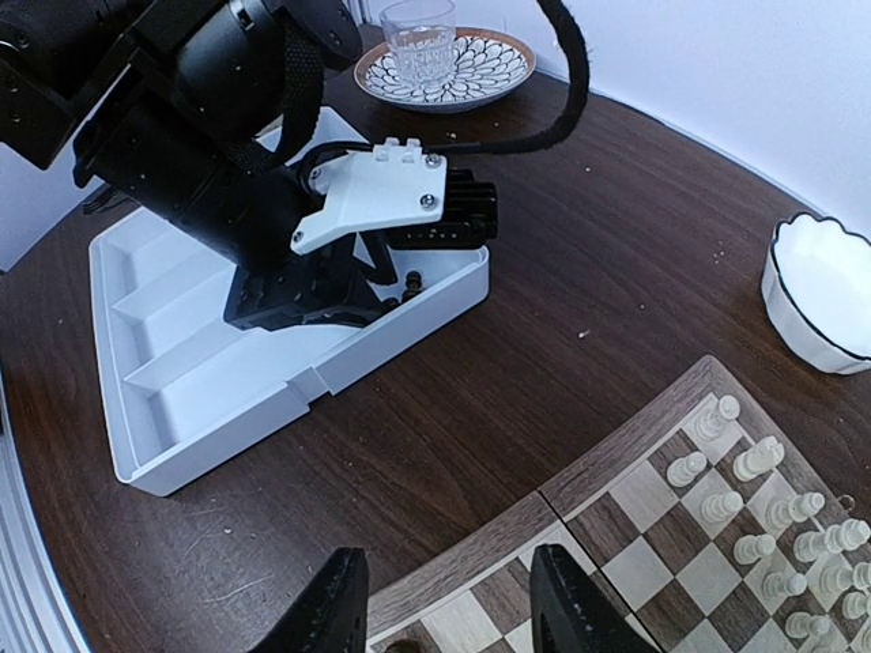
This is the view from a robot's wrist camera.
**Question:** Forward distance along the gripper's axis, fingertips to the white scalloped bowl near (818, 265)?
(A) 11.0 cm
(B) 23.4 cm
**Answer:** B

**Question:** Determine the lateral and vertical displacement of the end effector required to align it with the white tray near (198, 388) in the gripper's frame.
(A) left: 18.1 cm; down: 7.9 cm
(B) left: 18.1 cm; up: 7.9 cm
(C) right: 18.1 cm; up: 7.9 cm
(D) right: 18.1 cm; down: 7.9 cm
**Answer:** A

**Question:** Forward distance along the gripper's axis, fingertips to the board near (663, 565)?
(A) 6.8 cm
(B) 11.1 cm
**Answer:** A

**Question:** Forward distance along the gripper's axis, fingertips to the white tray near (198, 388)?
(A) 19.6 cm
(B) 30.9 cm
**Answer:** A

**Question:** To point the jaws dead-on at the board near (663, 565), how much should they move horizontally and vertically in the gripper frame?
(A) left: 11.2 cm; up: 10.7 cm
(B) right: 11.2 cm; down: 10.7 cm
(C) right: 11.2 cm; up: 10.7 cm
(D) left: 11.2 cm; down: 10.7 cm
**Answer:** B

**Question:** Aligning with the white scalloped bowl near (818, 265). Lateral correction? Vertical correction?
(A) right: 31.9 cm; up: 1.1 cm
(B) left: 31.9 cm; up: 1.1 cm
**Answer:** A

